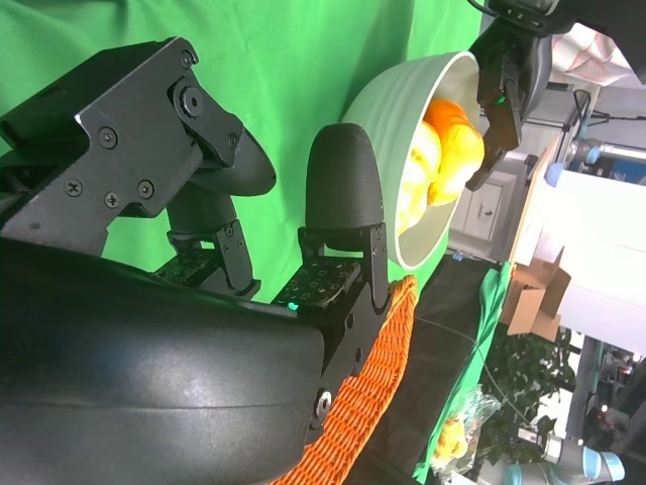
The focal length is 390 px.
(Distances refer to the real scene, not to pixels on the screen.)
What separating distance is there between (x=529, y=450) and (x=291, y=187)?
1.265m

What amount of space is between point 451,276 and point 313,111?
1.133 m

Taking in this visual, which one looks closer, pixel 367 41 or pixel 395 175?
pixel 395 175

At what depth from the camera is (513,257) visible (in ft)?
7.225

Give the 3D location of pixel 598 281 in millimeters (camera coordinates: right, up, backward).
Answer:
(1665, -245, -2380)

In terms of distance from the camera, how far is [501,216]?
226.9 cm

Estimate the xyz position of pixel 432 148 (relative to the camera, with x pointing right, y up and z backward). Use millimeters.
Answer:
(97, 85, -357)

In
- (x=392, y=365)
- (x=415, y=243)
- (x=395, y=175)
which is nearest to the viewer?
(x=395, y=175)

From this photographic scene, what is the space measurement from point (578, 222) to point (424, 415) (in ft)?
6.283

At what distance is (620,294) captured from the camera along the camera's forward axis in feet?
7.691

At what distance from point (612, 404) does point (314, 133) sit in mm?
5712

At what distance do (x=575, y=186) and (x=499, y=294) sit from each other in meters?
1.395

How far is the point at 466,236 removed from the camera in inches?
94.93

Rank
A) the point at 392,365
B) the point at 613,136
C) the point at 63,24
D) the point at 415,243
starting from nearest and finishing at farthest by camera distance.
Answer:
the point at 63,24 < the point at 415,243 < the point at 392,365 < the point at 613,136

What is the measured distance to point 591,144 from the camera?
105.84 inches

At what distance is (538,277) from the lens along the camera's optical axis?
7.753ft

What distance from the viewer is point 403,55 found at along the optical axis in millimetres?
425

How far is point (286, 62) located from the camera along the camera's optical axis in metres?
0.277

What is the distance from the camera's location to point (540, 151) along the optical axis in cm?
227.9

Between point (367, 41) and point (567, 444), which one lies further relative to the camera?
point (567, 444)

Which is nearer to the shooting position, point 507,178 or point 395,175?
point 395,175

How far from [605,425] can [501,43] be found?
570.0 cm

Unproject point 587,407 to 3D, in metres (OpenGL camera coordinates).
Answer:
(3.075, -1.954, -4.561)
